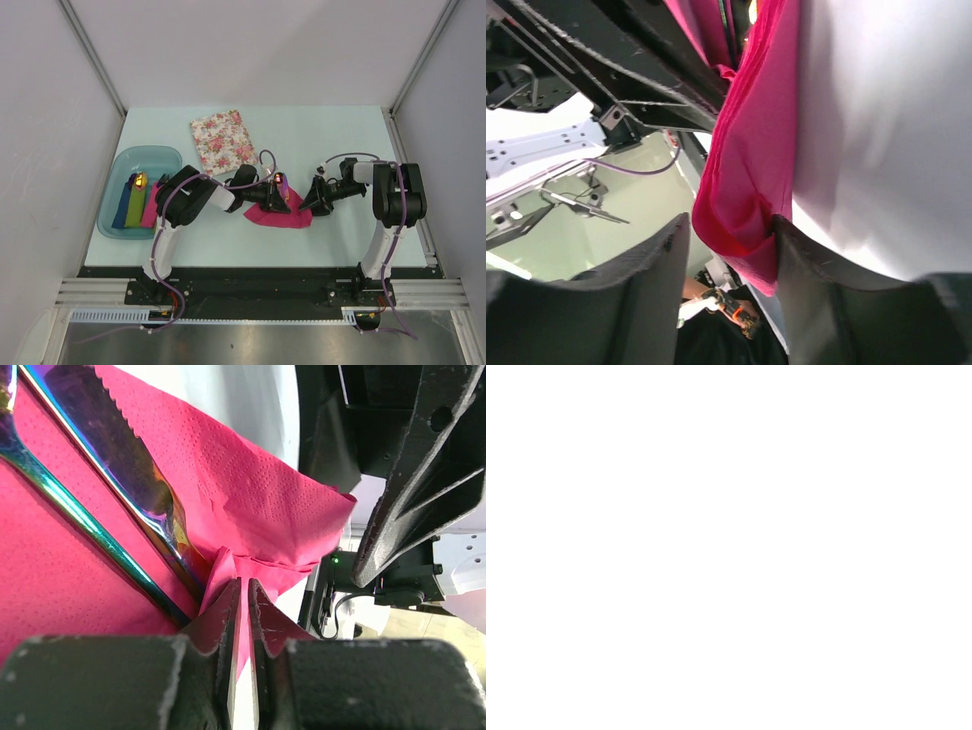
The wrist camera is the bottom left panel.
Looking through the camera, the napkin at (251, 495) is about 141 mm away.
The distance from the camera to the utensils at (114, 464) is 87 mm.
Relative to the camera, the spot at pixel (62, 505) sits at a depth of 74 mm.
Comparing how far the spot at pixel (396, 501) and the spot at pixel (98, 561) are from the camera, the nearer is the spot at pixel (98, 561).
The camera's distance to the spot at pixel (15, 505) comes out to 65 mm.
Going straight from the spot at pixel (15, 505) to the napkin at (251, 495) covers 94 mm.
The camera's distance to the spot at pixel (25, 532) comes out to 68 mm.
